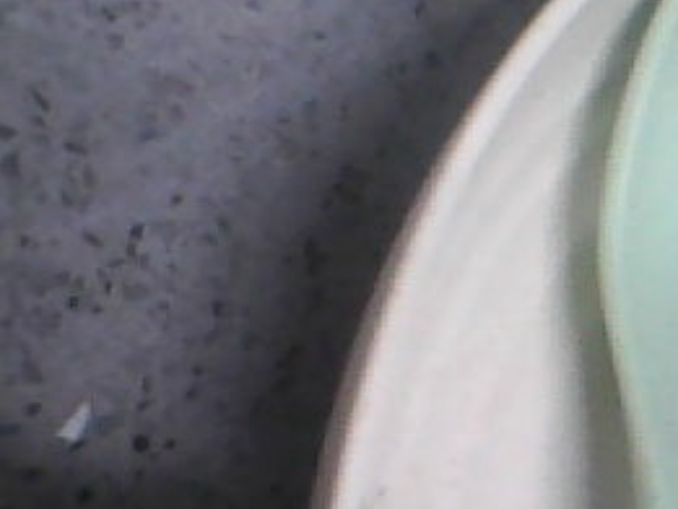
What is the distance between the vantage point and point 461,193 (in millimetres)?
131

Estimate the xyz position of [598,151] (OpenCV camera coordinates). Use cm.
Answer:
(3.3, -1.3, 16.2)

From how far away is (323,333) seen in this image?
144mm

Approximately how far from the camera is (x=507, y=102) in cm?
13.7

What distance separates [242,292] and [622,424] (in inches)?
2.13

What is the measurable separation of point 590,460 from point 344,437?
0.163 ft

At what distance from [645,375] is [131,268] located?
67mm

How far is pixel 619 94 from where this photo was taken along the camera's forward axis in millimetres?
163

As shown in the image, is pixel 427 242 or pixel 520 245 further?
pixel 520 245

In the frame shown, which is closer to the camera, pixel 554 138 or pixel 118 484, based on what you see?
pixel 118 484

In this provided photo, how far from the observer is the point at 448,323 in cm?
14.7

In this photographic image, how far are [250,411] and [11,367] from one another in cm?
2.6

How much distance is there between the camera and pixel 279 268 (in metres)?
0.14

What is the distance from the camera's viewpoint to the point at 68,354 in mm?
130

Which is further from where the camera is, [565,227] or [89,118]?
[565,227]

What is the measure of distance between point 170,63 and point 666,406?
0.248ft

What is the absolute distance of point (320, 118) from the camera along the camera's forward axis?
149 mm

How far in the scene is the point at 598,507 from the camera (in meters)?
0.16

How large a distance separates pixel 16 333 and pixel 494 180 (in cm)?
5.7

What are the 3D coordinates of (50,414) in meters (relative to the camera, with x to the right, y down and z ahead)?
(-0.029, 0.016, 0.127)

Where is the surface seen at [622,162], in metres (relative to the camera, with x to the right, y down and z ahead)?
(0.035, -0.011, 0.159)
